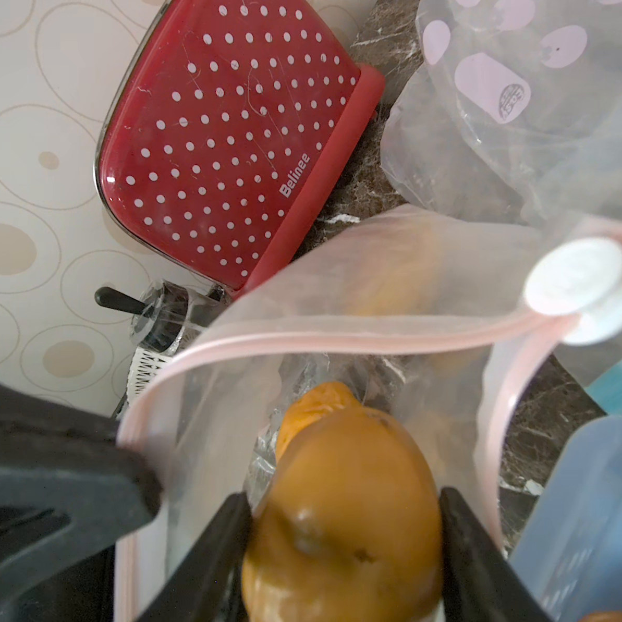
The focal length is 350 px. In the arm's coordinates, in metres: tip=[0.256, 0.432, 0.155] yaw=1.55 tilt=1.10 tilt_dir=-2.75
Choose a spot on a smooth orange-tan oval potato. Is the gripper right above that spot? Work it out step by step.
Smooth orange-tan oval potato: at (347, 541)
Where the gripper would land: (344, 510)
Error right in the image ≈ 0.016 m
Error up in the image ≈ -0.006 m
Image right, in the arm's axes = (cos(yaw), sin(yaw)) = (cos(1.55), sin(1.55)) = (0.021, 1.000)
Image up, in the arm's axes = (-sin(yaw), cos(yaw)) = (-1.000, 0.021)
Move = error right × image right + error up × image up = 0.016 × (0.021, 1.000) + (-0.006) × (-1.000, 0.021) = (0.006, 0.016) m
Goal = tip + move = (0.256, 0.432) + (0.006, 0.016) = (0.262, 0.448) m
Length of the move = √(0.006² + 0.016²) = 0.017 m
Lined up (within 0.02 m)? 0.017 < 0.02, so yes
